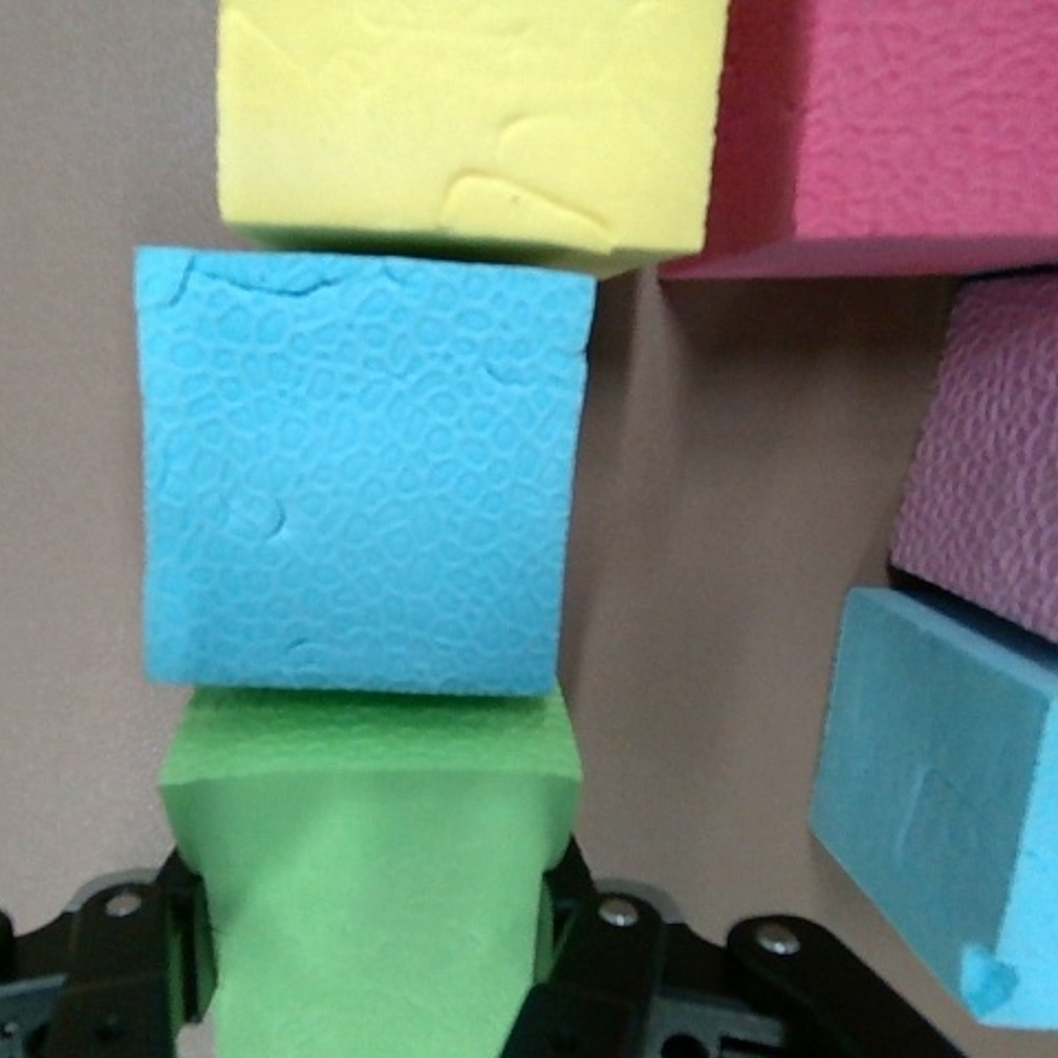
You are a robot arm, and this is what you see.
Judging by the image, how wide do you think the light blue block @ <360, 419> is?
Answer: about 5.6 centimetres
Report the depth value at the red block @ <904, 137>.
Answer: about 10.9 centimetres
